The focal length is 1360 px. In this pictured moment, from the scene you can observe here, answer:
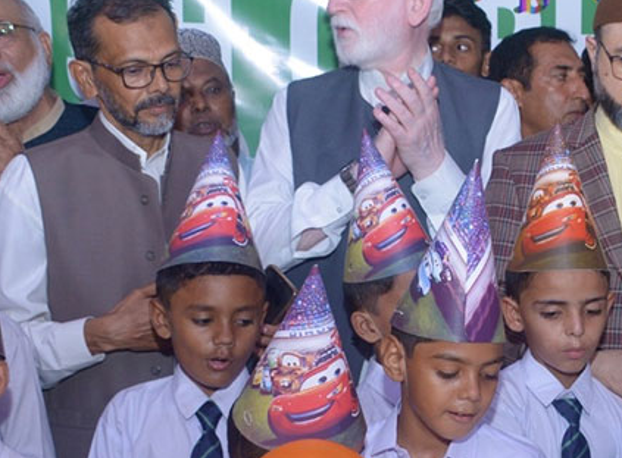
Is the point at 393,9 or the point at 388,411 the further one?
the point at 393,9

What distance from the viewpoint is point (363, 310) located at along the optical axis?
280 cm

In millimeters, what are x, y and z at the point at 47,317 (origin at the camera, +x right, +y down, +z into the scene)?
(-606, 207, 3178)

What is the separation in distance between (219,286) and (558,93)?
163 cm

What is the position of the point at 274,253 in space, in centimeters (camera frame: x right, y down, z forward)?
(-8, 6, 310)

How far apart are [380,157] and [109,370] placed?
2.91 ft

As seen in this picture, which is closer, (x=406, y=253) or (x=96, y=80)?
(x=406, y=253)

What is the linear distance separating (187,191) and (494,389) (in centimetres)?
118

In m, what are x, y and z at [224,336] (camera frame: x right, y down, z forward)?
(-0.17, 0.22, 2.72)

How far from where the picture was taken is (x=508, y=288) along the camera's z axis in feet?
8.75

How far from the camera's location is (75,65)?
324cm

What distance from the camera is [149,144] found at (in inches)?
128

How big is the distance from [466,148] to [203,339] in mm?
914

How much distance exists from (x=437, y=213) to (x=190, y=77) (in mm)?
1252

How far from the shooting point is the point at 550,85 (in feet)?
13.1

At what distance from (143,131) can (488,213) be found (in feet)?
2.73

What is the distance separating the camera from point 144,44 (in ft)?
10.4

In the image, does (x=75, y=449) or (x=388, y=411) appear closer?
(x=388, y=411)

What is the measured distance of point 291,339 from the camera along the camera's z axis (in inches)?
84.4

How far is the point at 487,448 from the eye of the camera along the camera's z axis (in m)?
2.42

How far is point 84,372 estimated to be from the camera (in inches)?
126
